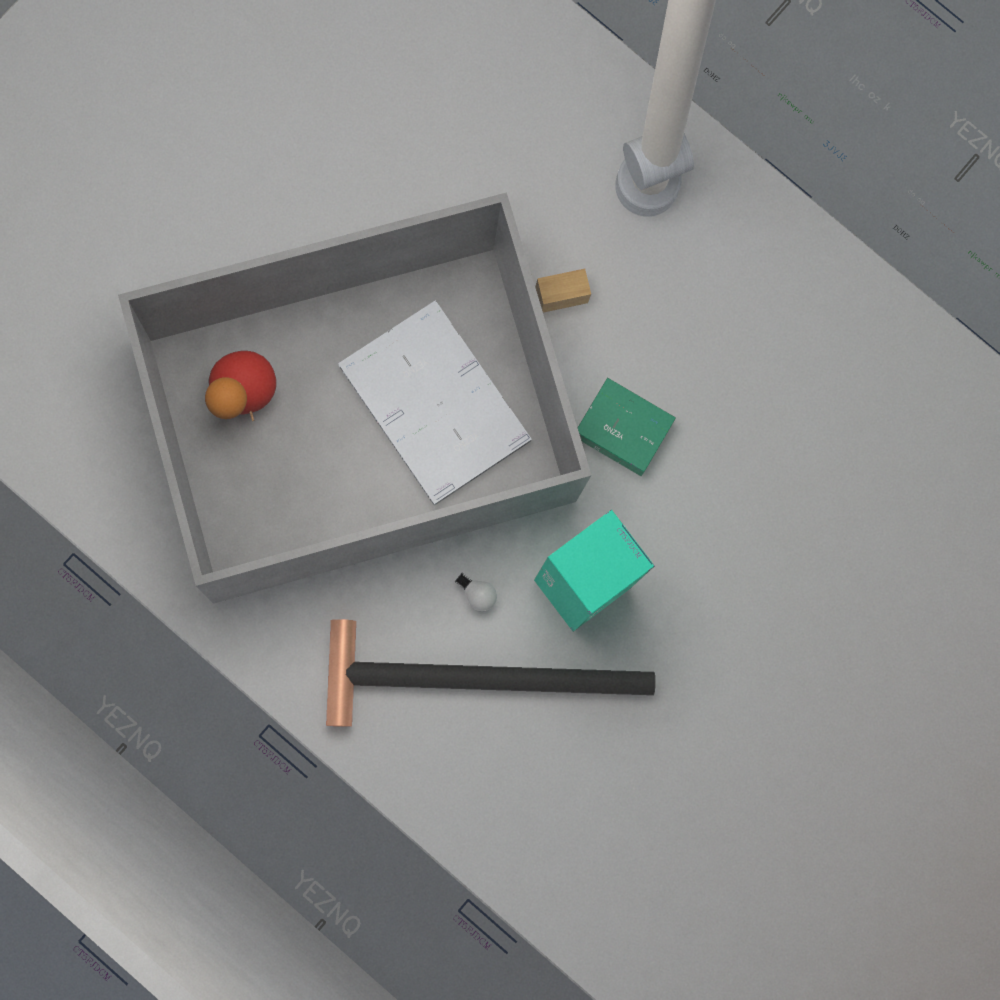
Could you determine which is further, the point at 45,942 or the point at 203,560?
the point at 45,942

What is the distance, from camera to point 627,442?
78.15 inches

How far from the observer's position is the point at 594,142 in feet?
6.777

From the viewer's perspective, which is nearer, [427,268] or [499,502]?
[499,502]

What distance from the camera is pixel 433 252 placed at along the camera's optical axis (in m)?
1.980

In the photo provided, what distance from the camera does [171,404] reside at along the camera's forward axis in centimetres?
199.3

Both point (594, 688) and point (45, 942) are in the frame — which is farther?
point (45, 942)

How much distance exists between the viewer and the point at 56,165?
2.031 metres

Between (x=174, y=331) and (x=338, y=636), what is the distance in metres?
0.373

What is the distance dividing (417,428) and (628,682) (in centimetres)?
35.0

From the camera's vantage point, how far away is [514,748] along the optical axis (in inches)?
77.05

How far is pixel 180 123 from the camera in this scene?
6.710ft

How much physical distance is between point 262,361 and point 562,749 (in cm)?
51.4

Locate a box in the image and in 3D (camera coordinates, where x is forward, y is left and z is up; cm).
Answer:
[624,426], at (198.8, -13.3, 7.8)

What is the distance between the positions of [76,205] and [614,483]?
2.157 ft

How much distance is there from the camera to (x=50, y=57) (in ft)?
6.724

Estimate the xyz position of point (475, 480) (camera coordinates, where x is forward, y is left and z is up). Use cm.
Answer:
(199.6, 2.6, 2.1)

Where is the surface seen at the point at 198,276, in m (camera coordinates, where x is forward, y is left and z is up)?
(1.845, 0.299, 0.221)
